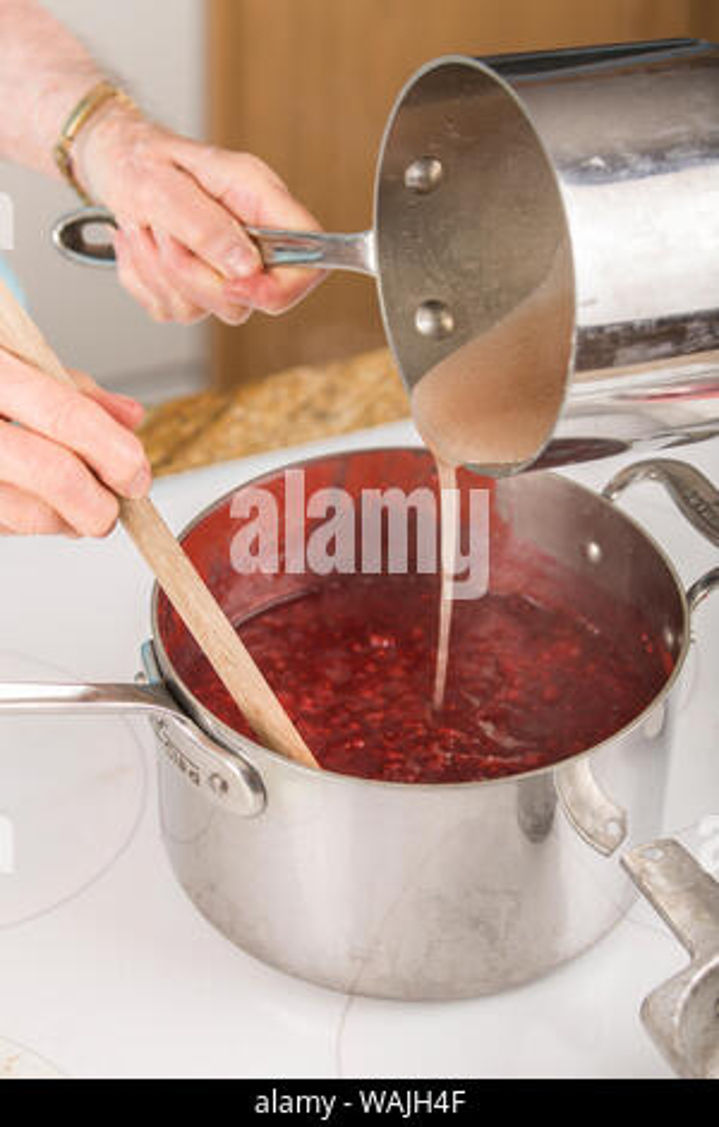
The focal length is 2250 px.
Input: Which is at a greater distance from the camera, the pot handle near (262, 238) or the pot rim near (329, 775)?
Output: The pot handle is the more distant one.
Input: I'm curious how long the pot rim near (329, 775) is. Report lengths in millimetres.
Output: Roughly 203 mm at its longest.
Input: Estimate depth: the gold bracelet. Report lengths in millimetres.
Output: Maybe 1134 mm.
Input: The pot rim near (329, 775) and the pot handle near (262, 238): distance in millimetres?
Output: About 303 mm, straight-line.
